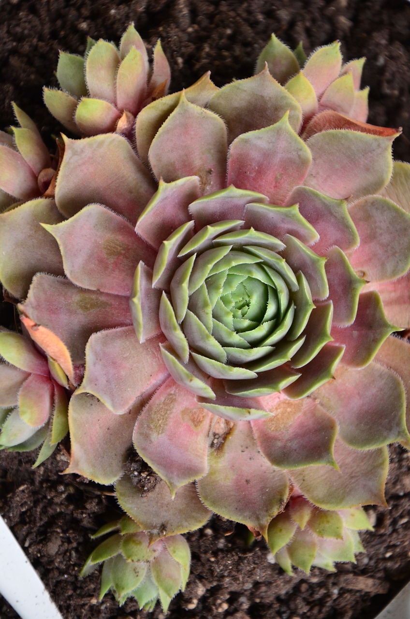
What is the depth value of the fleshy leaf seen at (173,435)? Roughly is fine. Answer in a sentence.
From where the picture was taken, the fleshy leaf seen at (173,435) is about 18 centimeters away.

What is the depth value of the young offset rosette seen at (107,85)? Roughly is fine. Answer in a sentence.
From where the picture was taken, the young offset rosette seen at (107,85) is about 19 centimeters away.

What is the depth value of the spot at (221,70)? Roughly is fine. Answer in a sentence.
From where the picture was taken, the spot at (221,70) is about 23 centimeters away.

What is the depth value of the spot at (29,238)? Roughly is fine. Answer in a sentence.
From where the picture was taken, the spot at (29,238) is about 18 centimeters away.

